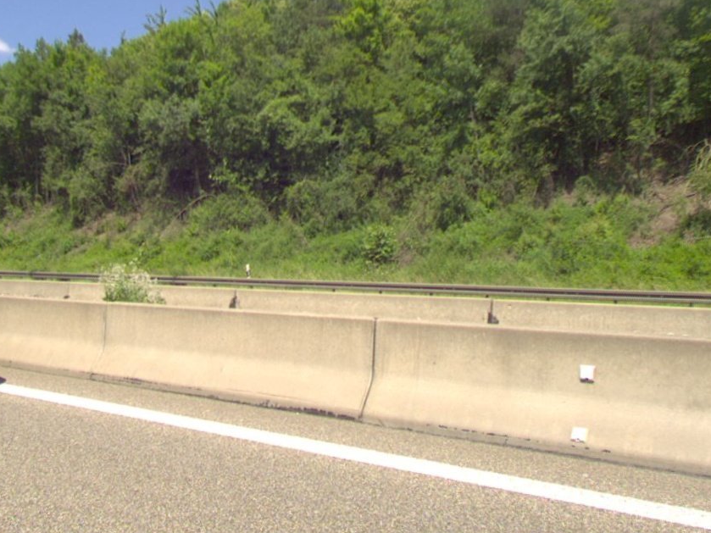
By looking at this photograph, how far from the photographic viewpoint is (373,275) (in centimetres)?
3430

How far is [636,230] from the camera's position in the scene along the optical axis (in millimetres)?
33731

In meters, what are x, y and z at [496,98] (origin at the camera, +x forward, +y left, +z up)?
(39.66, -6.29, 7.45)

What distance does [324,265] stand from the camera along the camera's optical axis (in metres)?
38.6

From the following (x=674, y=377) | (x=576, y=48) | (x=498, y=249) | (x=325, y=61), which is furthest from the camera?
(x=325, y=61)

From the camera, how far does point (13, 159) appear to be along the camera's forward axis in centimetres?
6324

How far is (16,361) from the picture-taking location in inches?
384

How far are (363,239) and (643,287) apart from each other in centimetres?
1323

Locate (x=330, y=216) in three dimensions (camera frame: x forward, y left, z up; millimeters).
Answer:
(41223, 1291, 2382)

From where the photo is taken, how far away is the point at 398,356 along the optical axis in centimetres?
702

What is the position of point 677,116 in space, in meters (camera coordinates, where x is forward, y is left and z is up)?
(35.14, -12.45, 5.76)

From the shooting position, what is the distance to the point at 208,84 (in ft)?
161

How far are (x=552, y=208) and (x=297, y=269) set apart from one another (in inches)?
439

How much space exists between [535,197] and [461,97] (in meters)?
5.69

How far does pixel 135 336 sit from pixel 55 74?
178ft

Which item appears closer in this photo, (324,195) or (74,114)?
(324,195)

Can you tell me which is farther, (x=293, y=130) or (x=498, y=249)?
(x=293, y=130)

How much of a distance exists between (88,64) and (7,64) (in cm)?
672

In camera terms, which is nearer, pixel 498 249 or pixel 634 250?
pixel 634 250

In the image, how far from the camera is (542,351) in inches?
250

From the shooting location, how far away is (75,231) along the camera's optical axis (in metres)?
53.8

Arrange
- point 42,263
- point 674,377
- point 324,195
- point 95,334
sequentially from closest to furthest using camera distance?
point 674,377, point 95,334, point 324,195, point 42,263

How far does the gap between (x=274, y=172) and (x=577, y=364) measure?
40.7m
